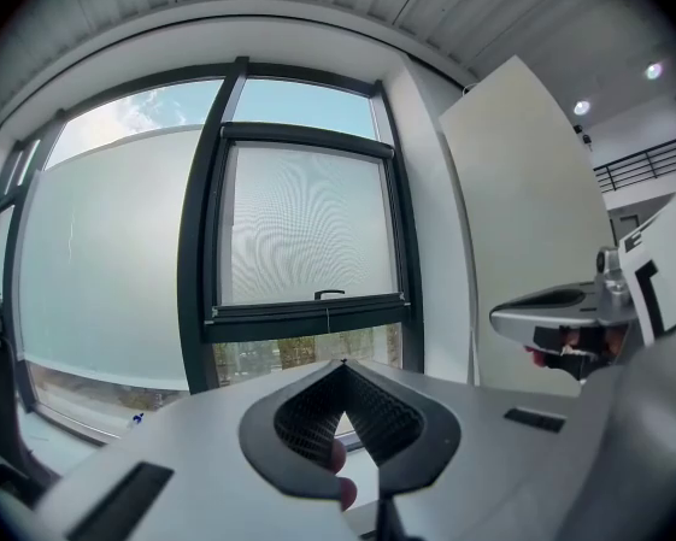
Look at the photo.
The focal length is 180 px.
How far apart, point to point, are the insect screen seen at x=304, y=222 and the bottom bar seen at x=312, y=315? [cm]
39 centimetres

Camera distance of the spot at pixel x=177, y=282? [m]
0.50 metres

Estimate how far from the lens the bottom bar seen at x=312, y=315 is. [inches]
26 inches

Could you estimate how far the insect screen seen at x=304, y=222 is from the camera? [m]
0.77 metres

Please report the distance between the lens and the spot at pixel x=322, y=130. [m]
0.75 metres

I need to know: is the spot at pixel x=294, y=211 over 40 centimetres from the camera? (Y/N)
Y

